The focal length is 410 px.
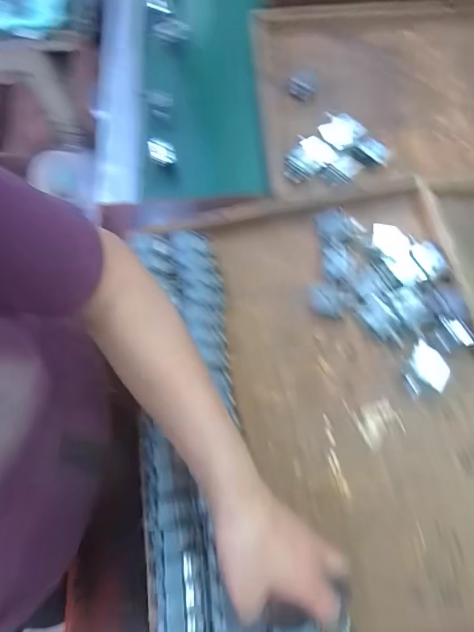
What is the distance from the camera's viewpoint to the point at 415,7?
23.98 inches

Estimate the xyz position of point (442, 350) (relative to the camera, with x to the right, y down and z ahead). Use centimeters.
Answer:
(22.8, 3.6, 43.5)

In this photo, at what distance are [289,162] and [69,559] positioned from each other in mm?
543

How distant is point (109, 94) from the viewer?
96.0 cm

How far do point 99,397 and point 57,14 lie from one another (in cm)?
64.2

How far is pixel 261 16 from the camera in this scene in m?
0.646

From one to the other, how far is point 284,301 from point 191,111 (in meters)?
0.495

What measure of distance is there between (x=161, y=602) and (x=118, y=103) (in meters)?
0.984

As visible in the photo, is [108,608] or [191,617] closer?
[191,617]

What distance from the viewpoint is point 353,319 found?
470 mm

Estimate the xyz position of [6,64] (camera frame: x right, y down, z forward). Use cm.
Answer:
(-39.5, -43.8, 69.3)

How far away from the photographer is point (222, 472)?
33.3cm

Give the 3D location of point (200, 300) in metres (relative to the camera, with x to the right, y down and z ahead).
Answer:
(-0.039, -0.021, 0.477)

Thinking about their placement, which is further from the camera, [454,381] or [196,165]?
[196,165]

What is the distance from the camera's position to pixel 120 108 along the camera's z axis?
3.173ft

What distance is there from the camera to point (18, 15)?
632mm

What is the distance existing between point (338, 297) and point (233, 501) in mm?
253

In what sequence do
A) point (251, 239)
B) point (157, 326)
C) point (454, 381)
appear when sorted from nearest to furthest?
point (157, 326), point (454, 381), point (251, 239)

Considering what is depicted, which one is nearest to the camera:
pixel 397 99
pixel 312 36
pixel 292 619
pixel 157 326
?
pixel 157 326

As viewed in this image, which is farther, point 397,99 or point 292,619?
point 397,99

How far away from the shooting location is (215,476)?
332mm

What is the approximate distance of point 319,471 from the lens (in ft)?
1.460

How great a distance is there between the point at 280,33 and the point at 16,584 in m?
0.835
